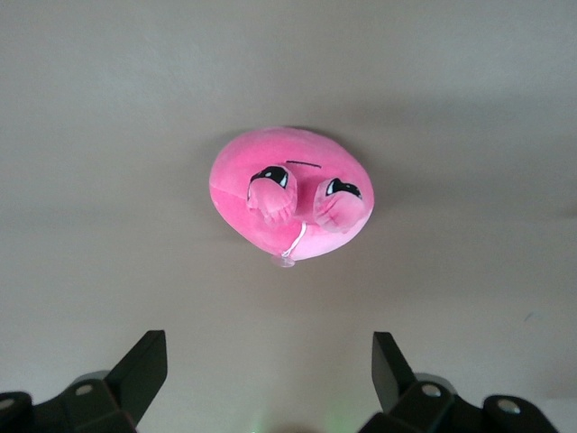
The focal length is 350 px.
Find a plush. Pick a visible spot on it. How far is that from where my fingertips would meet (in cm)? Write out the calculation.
Where the fingertips would meet: at (269, 352), depth ≈ 16.4 cm
Plush: at (287, 187), depth ≈ 29.8 cm
Forward = object depth - fingertip depth = 29.8 - 16.4 = 13.4 cm
Right of the fingertips ≈ 0.7 cm
Down from the fingertips ≈ -9.0 cm
Straight-line distance = sqrt(forward^2 + right^2 + down^2) = sqrt(13.4^2 + 0.7^2 + (-9.0)^2) = 16.2 cm
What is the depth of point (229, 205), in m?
0.381
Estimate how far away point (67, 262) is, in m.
0.525
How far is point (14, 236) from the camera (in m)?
0.510
